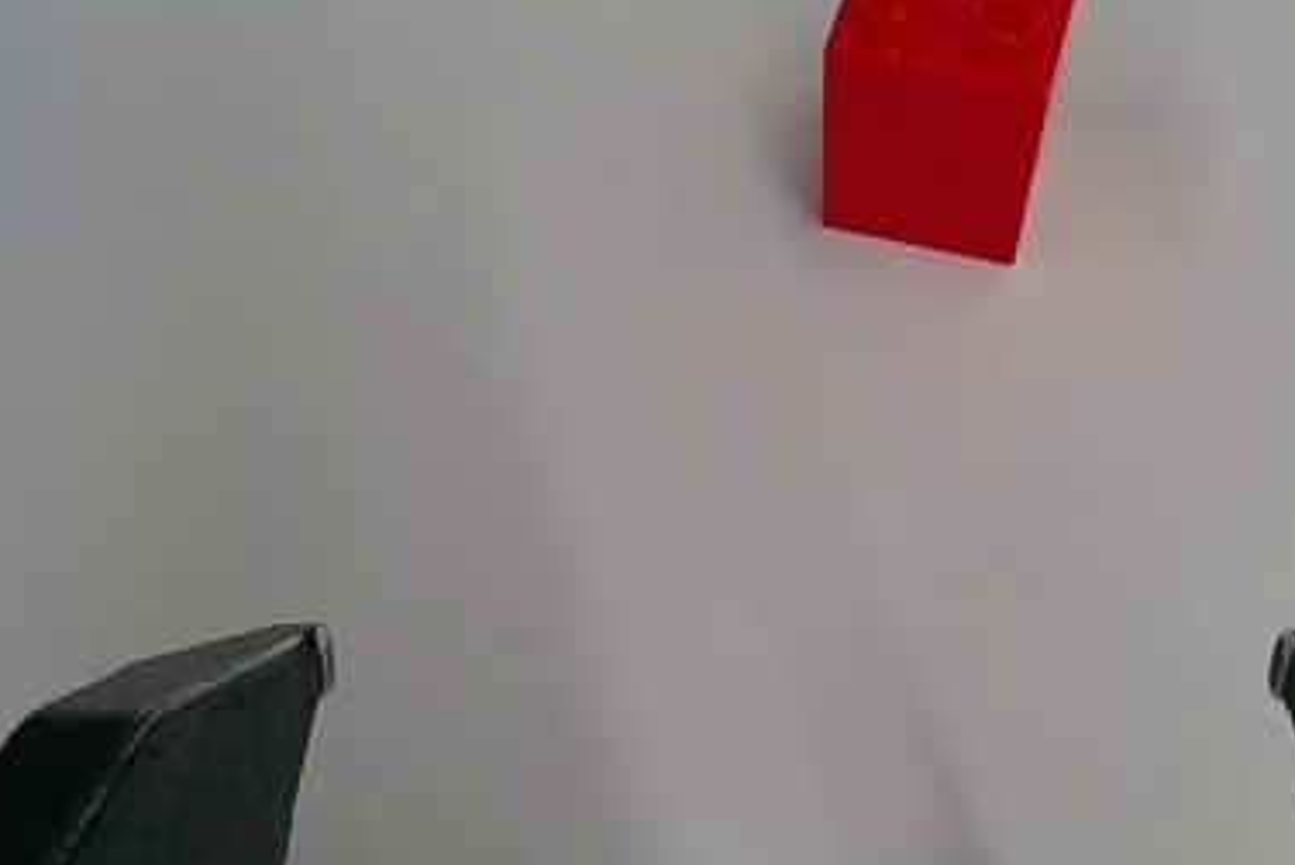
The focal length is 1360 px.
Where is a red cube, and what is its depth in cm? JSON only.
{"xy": [945, 74], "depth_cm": 18.4}
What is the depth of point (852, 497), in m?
0.187
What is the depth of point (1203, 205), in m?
0.211
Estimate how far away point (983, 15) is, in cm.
18.2
